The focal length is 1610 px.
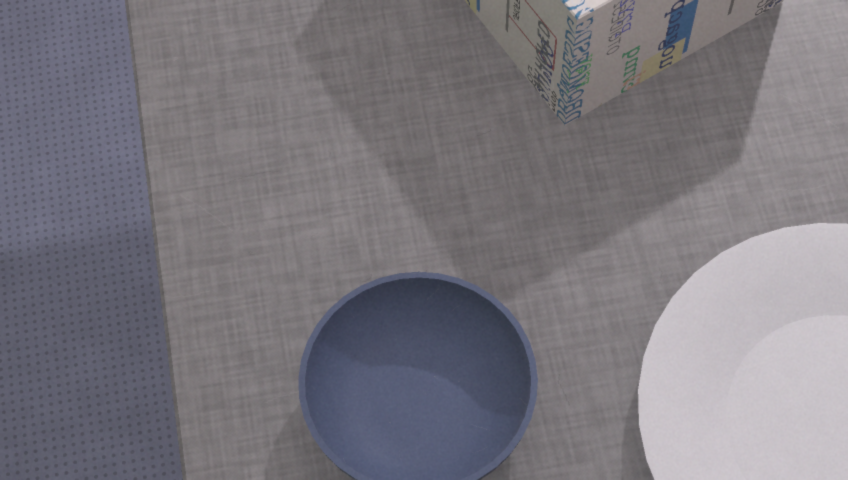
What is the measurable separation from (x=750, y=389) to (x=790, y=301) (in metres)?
0.05

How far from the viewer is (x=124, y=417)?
1.69 metres

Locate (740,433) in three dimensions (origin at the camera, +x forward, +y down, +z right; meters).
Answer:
(0.742, 0.089, 0.145)

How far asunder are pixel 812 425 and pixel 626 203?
143 mm

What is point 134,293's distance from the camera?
5.752ft

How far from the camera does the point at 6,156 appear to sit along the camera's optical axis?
1835mm

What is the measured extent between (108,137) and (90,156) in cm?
3.1

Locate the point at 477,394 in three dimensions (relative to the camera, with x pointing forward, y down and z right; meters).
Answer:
(0.752, 0.072, 0.025)

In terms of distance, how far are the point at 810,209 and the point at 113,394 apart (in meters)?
1.05

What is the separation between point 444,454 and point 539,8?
216mm

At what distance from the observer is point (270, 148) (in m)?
0.82

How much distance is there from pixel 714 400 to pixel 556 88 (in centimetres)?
17.5

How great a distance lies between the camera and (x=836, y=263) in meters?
0.77

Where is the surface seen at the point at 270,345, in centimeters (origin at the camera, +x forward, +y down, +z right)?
(77.0, 5.0, -7.3)

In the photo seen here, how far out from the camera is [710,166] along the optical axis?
0.81 meters

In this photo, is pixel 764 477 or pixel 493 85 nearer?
pixel 764 477

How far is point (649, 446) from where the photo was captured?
2.375 ft

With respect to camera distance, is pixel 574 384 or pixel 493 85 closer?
pixel 574 384

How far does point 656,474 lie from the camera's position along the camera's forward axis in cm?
71.8

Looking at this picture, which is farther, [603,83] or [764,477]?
[603,83]

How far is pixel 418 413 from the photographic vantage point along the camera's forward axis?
749 millimetres
